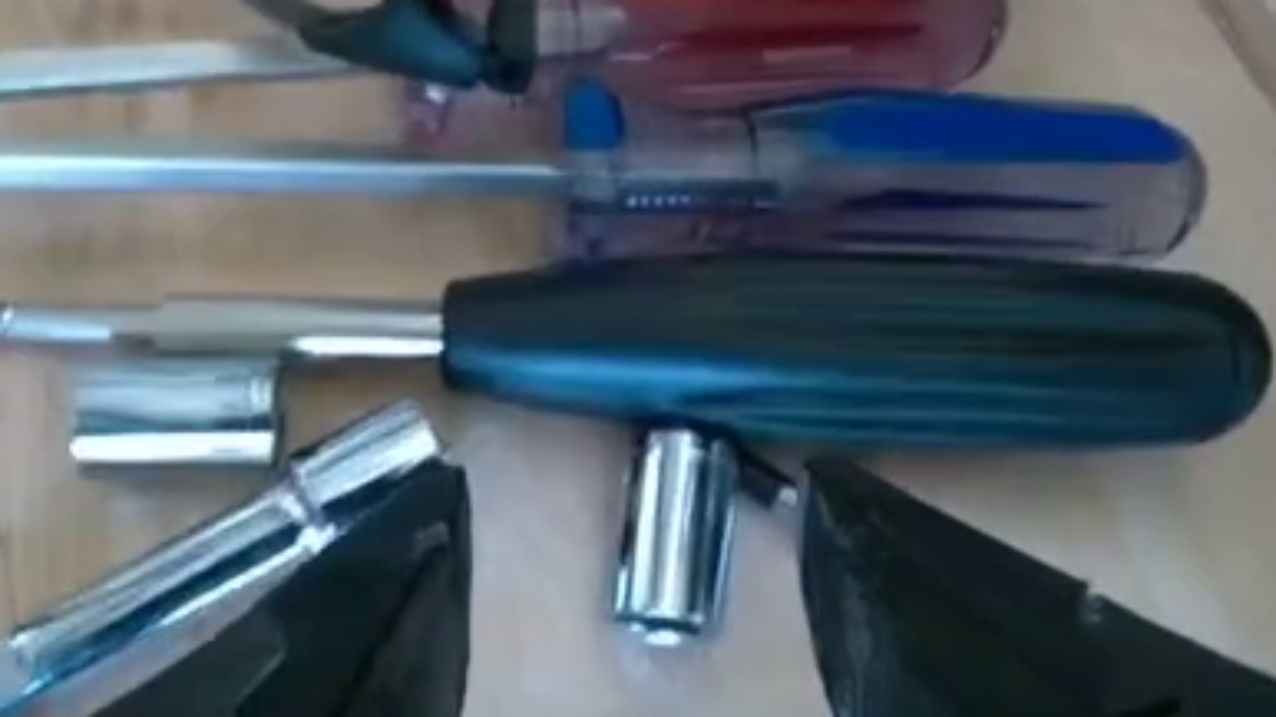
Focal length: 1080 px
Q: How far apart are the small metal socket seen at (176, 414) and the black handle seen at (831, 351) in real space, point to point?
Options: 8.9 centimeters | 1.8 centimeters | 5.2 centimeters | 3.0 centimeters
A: 8.9 centimeters
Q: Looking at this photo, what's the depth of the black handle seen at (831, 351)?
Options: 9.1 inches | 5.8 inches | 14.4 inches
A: 5.8 inches
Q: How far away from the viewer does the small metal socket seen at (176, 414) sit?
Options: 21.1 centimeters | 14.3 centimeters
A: 14.3 centimeters
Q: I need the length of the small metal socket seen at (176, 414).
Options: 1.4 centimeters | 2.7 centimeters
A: 2.7 centimeters
